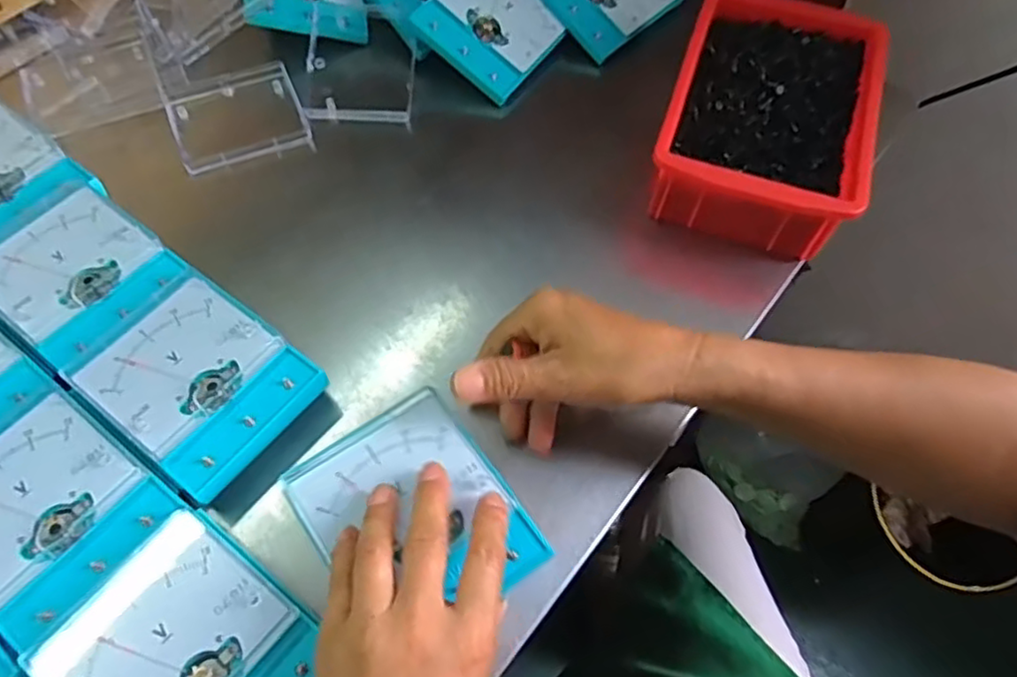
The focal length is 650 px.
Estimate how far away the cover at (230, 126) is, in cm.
51.8
